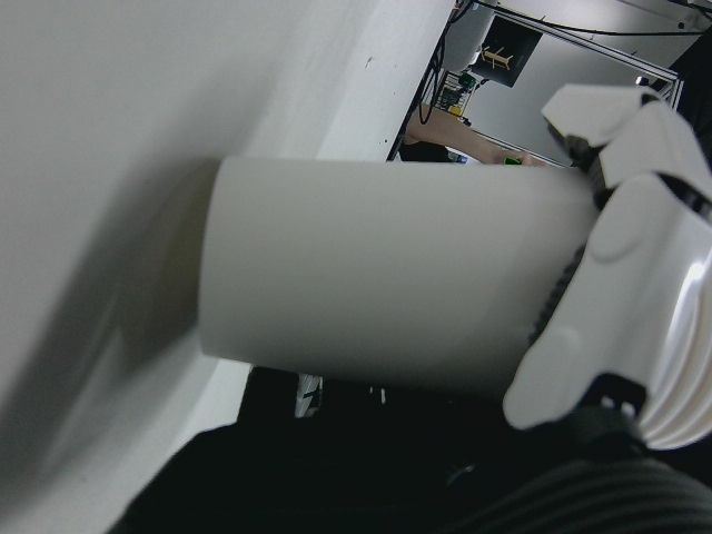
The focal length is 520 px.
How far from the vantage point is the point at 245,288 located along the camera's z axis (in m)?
0.13

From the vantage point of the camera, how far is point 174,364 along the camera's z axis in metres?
0.17

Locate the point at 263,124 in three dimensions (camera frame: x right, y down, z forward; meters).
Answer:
(-0.030, -0.047, 0.164)

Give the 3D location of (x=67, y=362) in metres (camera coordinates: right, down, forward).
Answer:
(-0.061, 0.019, 0.108)

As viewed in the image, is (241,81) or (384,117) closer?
(241,81)

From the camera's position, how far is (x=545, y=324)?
0.11m

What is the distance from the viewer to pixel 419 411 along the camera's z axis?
0.410 feet

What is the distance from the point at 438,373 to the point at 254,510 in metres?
0.06

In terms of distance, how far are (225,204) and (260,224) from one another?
11 millimetres

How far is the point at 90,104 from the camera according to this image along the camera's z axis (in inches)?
3.33

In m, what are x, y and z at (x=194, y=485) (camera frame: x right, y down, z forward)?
(-0.031, 0.040, 0.097)

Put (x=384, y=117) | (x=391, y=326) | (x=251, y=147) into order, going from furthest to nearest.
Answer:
1. (x=384, y=117)
2. (x=251, y=147)
3. (x=391, y=326)

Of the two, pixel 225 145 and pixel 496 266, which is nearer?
pixel 496 266

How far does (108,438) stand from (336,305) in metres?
0.08

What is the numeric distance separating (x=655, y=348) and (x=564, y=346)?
0.046ft

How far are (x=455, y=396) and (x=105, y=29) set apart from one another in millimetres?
103

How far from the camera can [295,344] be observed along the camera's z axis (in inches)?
5.29

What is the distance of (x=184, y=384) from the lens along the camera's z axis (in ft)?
0.62

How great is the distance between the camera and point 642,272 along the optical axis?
84 mm

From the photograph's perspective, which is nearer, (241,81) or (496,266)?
(496,266)

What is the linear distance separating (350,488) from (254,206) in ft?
0.23

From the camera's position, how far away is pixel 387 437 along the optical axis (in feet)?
0.35

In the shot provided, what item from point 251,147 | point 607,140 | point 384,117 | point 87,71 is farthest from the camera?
point 384,117
